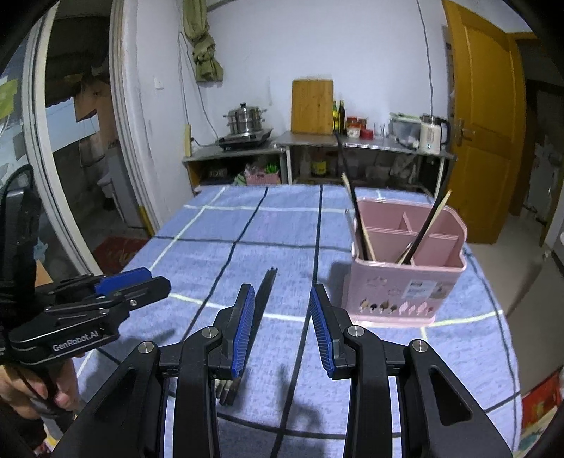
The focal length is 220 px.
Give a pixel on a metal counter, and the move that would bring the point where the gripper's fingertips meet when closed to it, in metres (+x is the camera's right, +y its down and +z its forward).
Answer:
(353, 143), offset (0.439, -0.605, 1.048)

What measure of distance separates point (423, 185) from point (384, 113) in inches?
24.58

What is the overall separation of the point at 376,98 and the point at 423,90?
16.65 inches

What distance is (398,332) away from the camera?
241 millimetres

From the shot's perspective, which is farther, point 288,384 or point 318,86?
point 318,86

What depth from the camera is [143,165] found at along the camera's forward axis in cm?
108.4

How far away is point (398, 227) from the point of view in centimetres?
27.3

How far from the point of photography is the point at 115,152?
1351 millimetres

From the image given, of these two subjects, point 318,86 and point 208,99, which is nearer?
point 318,86

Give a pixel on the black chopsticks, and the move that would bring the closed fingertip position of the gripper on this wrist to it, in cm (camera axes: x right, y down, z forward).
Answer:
[263, 292], offset (-2.8, 5.1, 20.1)

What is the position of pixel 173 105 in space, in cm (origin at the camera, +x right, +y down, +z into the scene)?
(-72.0, -88.5, 113.2)

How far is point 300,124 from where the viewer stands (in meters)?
1.476

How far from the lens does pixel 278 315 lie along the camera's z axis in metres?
0.293

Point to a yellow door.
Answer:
(486, 116)

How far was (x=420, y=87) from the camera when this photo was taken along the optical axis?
1091mm

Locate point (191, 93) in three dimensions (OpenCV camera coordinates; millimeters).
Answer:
(-669, -1077, 1266)

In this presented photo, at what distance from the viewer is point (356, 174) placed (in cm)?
151.8

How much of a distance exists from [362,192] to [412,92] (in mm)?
1352

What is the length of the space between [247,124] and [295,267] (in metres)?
1.255

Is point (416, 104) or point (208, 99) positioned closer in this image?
point (416, 104)

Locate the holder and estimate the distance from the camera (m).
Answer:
[405, 282], 0.210 m
